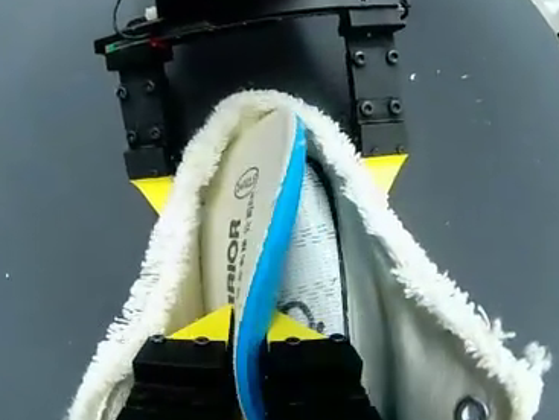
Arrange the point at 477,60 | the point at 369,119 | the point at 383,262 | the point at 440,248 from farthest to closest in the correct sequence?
the point at 477,60 → the point at 440,248 → the point at 369,119 → the point at 383,262

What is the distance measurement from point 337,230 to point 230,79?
0.107 metres

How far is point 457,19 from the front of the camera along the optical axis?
0.586 ft

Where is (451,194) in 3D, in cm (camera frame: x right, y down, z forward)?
(9.2, -0.7, 15.4)

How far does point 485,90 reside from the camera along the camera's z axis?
0.545 feet

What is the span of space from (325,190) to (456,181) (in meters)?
0.085

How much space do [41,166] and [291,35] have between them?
0.179m

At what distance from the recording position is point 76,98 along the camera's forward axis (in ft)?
0.568

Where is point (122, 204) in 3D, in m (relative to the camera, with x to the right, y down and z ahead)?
(-0.083, -0.002, 0.157)

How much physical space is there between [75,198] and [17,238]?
0.182 feet

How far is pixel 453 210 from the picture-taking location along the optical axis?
0.499ft

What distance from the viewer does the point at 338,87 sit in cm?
16.8

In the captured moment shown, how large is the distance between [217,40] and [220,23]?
78 mm

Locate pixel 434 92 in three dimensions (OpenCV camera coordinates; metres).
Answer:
(0.093, -0.068, 0.166)

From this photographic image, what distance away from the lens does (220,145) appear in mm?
123

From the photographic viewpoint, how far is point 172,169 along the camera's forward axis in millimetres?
134

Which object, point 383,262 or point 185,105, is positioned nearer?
point 383,262

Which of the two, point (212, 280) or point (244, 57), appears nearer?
point (212, 280)

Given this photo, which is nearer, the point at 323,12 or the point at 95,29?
the point at 323,12

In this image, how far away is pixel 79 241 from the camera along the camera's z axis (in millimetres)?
154

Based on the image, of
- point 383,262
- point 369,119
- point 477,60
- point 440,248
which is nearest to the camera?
point 383,262

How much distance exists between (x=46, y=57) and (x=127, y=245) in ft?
0.583

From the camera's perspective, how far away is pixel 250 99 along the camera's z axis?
0.402 feet
